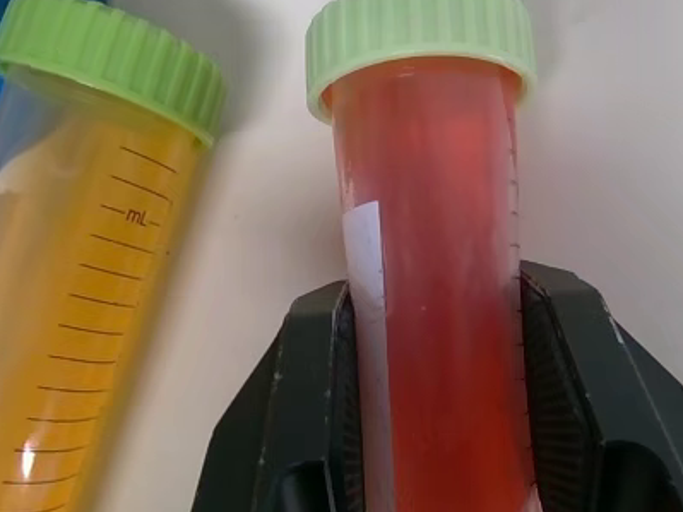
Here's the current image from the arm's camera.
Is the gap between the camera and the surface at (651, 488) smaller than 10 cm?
yes
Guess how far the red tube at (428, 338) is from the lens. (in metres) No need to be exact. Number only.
0.09
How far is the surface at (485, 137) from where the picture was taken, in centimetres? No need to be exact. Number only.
9
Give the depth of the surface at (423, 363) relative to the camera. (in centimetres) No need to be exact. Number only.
9
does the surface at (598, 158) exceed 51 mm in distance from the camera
yes
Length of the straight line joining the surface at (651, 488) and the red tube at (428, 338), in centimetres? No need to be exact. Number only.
3
